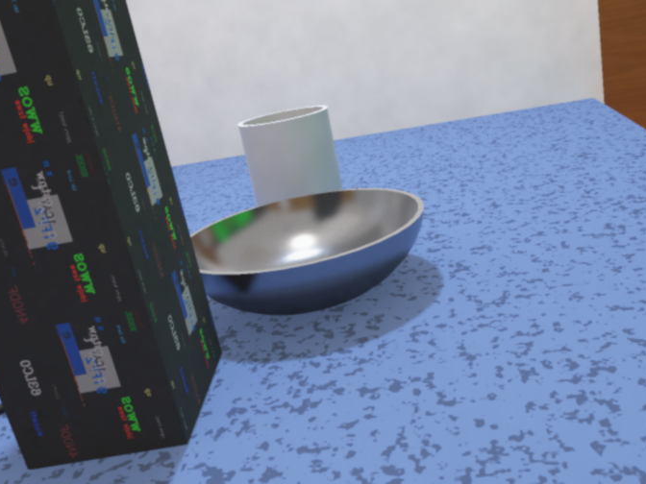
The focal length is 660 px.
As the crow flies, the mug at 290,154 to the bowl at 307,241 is 3.1 inches.
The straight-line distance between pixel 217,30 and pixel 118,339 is 28.3 inches.
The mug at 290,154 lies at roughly 18.7 inches from the camera.
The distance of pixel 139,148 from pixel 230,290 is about 3.5 inches.
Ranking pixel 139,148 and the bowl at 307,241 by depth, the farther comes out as the bowl at 307,241.
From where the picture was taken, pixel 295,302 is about 12.6 inches away.
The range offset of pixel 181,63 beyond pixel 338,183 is 15.9 inches.
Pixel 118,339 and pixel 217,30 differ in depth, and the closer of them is pixel 118,339.
